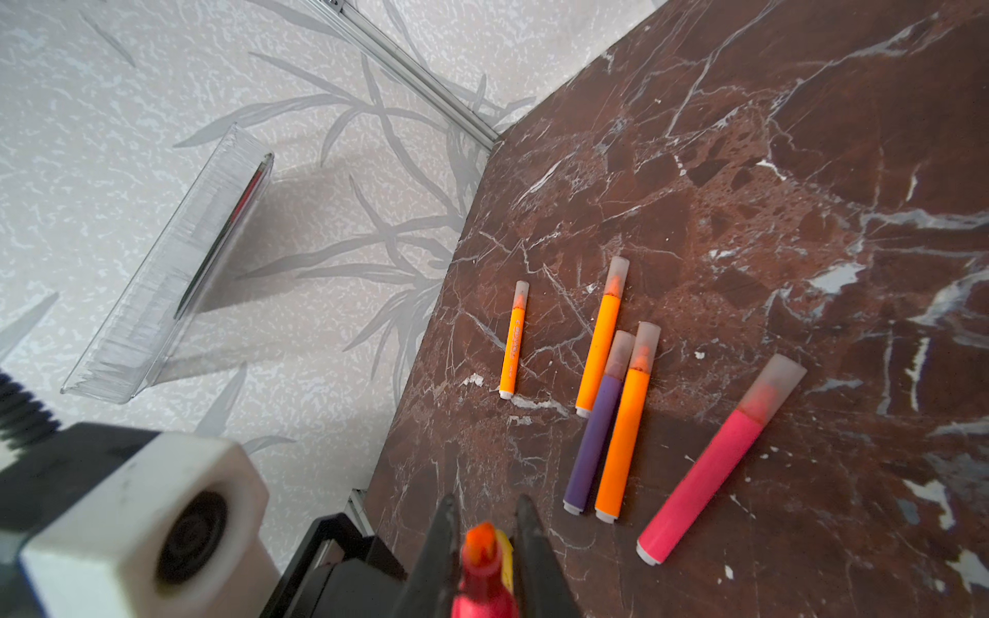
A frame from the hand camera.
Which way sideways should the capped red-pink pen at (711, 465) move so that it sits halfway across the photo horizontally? left
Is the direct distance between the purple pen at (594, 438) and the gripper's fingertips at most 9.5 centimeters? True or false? false
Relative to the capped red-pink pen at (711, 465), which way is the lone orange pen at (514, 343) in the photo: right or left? left
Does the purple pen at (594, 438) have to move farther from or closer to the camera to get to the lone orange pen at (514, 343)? farther
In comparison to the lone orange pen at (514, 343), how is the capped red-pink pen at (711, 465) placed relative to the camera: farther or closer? closer
